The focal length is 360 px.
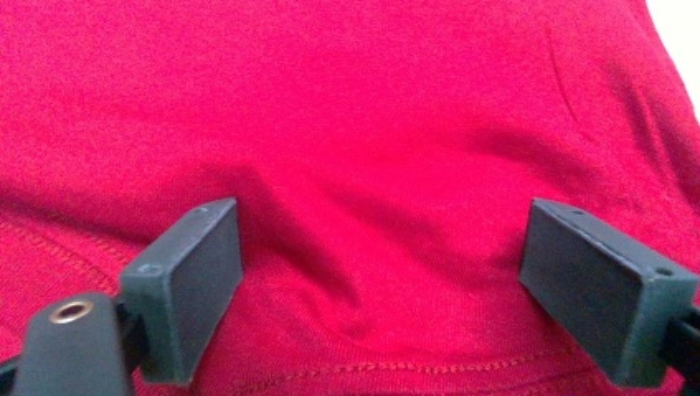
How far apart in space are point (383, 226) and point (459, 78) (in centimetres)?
7.4

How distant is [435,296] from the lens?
10.3 centimetres

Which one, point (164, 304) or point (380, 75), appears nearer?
point (164, 304)

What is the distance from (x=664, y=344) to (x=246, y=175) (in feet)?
0.333

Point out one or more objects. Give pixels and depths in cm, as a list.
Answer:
- red cloth (364, 149): 12.3 cm

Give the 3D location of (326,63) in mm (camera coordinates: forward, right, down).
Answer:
(138, -9, -52)

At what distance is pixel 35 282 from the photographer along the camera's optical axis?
0.096 meters

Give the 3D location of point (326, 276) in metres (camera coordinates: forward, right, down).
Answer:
(0.103, -0.007, 0.023)

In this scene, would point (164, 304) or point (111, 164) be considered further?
point (111, 164)

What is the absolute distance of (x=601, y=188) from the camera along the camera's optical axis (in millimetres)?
118

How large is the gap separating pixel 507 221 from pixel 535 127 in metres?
0.037

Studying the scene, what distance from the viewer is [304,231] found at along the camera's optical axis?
10.4 centimetres

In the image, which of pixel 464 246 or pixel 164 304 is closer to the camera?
pixel 164 304

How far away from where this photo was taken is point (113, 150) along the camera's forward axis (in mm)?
122

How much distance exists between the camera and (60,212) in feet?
0.337

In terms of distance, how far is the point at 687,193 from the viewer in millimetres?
119

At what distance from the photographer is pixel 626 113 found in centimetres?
13.0

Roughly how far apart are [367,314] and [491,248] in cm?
4.1
